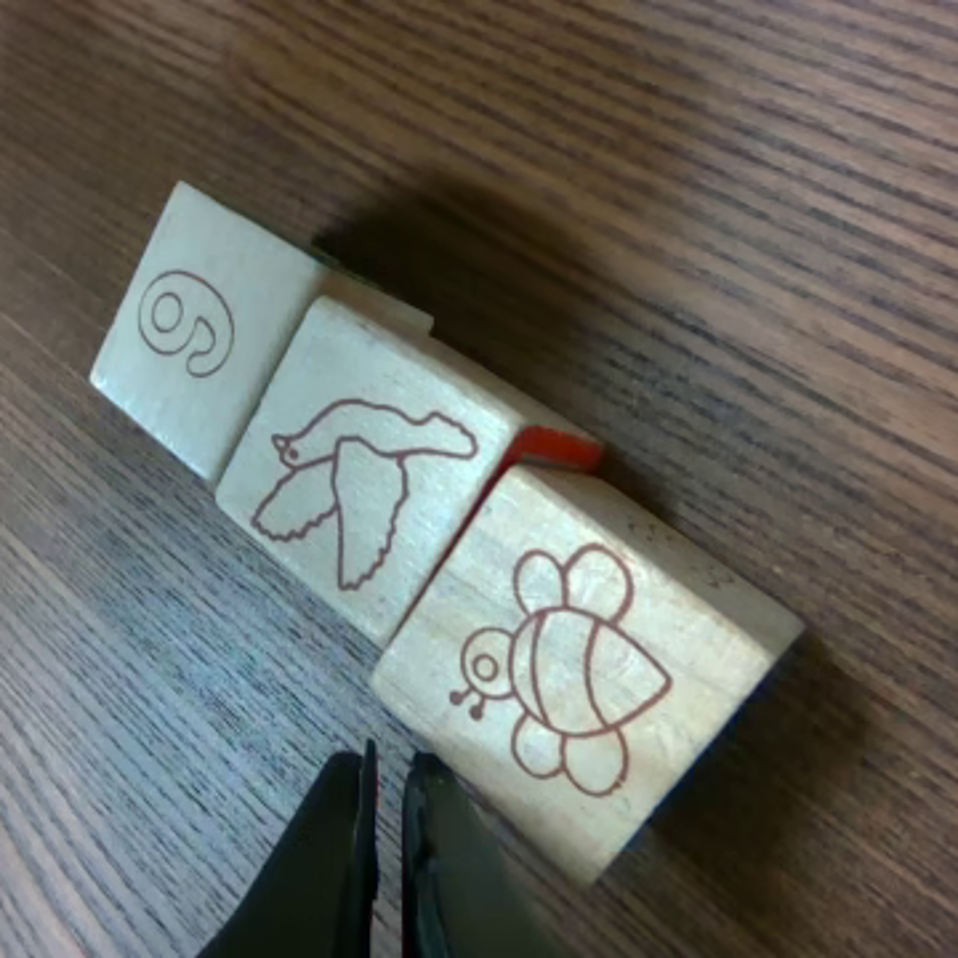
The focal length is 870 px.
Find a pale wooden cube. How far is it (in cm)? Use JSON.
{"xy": [584, 650], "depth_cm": 8.0}
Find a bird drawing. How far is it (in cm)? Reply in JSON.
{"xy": [347, 453], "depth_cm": 9.5}
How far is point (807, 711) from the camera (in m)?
0.098
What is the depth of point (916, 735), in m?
0.092
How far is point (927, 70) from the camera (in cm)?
9.5
